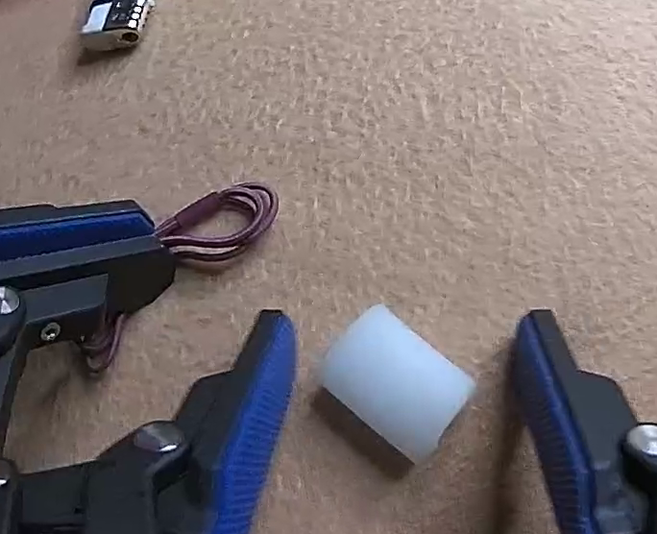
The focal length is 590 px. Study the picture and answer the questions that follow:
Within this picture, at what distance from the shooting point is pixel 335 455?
128 millimetres

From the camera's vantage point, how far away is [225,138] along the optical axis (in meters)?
0.158

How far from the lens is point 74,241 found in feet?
0.435

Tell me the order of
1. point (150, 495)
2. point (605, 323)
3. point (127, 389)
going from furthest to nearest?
point (127, 389)
point (605, 323)
point (150, 495)

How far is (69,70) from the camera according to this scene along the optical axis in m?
0.181

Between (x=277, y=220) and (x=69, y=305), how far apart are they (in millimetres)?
56

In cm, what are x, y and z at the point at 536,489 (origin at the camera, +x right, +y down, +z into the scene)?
(4.3, 4.9, 11.6)

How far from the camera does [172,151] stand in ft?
0.527

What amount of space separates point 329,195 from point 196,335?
4.8 cm

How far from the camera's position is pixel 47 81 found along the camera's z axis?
0.596ft

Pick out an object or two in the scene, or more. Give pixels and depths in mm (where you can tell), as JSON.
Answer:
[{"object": "white plastic cylinder", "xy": [396, 396], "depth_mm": 117}, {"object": "band", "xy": [232, 223]}]

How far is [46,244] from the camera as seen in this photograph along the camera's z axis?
0.128 m

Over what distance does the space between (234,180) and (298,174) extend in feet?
0.057

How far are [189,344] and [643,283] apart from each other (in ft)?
0.356

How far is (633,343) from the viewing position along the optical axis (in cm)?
11.9

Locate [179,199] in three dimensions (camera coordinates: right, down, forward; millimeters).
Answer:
(-40, -17, 156)

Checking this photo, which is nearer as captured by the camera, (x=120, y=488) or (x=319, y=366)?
(x=120, y=488)

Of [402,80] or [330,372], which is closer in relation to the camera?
[330,372]
